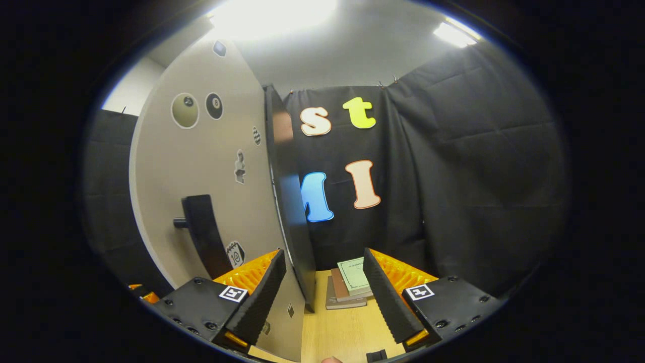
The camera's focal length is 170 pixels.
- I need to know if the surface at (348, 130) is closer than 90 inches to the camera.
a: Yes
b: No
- a: Yes
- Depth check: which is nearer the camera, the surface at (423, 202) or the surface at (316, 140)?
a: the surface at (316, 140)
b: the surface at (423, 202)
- b: the surface at (423, 202)
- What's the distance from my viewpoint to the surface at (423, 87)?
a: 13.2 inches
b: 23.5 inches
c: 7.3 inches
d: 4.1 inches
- b: 23.5 inches
